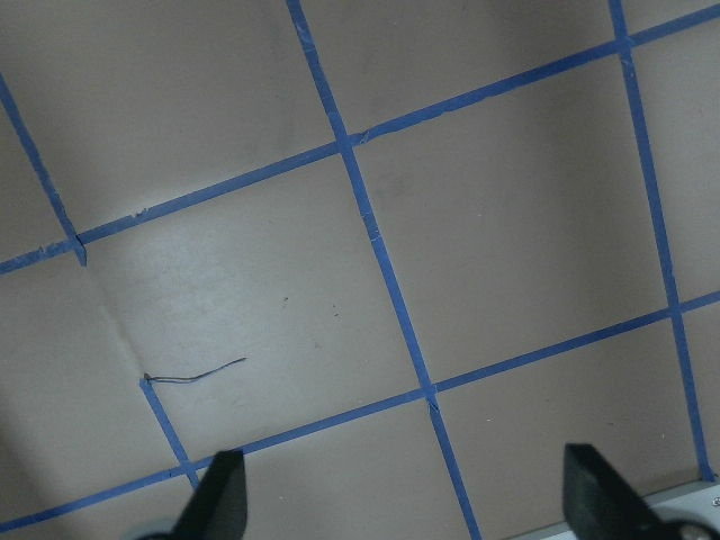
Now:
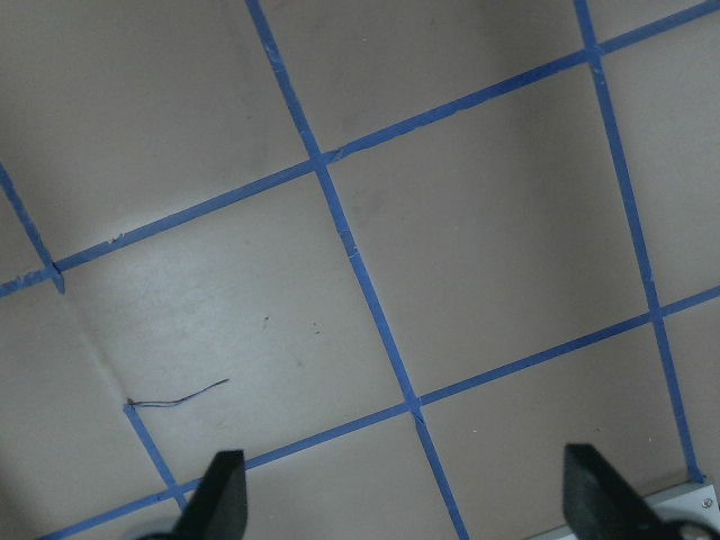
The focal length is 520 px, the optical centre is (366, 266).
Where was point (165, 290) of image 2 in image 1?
[187, 267]
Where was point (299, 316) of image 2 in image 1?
[318, 298]
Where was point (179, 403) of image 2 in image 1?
[195, 380]
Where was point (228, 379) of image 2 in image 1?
[246, 358]
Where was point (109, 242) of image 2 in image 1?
[133, 216]
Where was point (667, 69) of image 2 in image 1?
[697, 63]
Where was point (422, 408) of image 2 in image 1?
[437, 395]
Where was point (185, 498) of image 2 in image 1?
[196, 477]
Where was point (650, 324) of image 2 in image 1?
[669, 320]
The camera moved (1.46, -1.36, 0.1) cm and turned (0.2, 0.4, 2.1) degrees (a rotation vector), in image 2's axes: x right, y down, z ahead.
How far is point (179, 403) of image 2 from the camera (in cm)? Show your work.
Same point in image 1: (195, 380)
Lens distortion: small
With the camera's turn undone = (195, 380) rotated by (-0.2, -0.4, -2.1) degrees = (195, 388)
Parallax in x = 195 − 179 = 16 px
Pixels from centre = 195 − 366 = -171 px
Depth = (focal length × move right − pixels from centre × move ahead) / parallax = (520 × 1.46 − (-171) × 0.1) / 16 = (759.2 − (-17.1)) / 16 = 776.3 / 16 = 48.5 cm
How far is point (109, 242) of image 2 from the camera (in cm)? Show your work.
Same point in image 1: (133, 216)
Lens distortion: small
With the camera's turn undone = (133, 216) rotated by (-0.2, -0.4, -2.1) degrees = (127, 226)
Parallax in x = 127 − 109 = 18 px
Pixels from centre = 127 − 366 = -239 px
Depth = (focal length × move right − pixels from centre × move ahead) / parallax = (520 × 1.46 − (-239) × 0.1) / 18 = (759.2 − (-23.9)) / 18 = 783.1 / 18 = 43.5 cm
